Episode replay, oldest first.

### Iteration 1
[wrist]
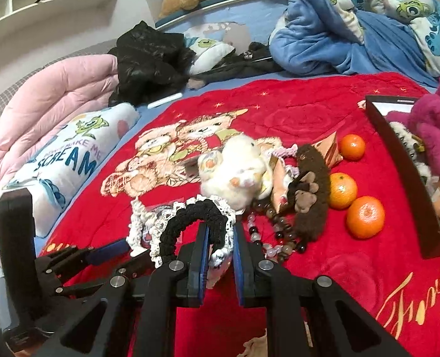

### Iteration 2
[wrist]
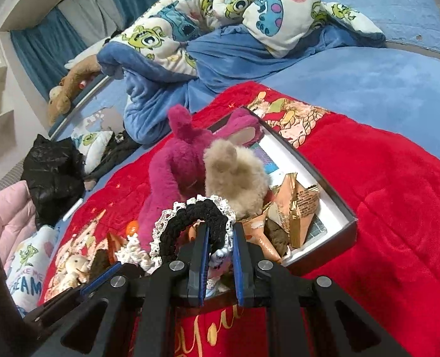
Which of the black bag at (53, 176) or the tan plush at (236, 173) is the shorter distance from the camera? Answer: tan plush
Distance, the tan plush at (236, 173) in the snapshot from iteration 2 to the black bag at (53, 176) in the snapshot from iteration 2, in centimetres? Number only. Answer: 112.2
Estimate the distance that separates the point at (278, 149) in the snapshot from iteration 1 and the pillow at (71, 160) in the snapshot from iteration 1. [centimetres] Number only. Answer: 48.2
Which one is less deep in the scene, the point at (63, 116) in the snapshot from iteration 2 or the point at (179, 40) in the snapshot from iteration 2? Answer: point at (179, 40) in the snapshot from iteration 2
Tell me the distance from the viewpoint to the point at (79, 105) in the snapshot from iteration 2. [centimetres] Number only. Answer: 99.2
